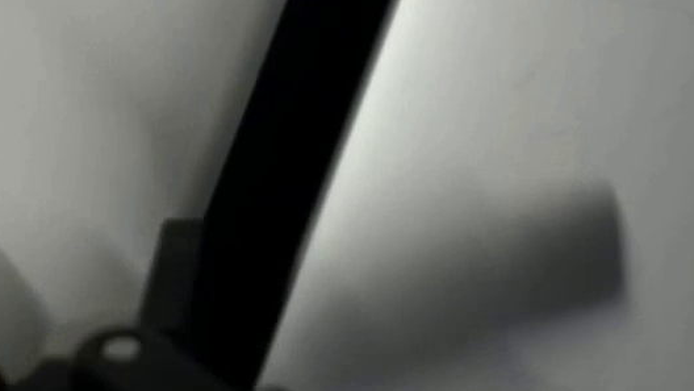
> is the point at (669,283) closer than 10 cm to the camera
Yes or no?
no
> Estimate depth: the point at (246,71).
17.7 cm
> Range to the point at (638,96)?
17.9 cm
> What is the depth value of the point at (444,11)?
15.3 cm
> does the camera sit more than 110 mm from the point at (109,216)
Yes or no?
yes
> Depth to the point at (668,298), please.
19.2 cm
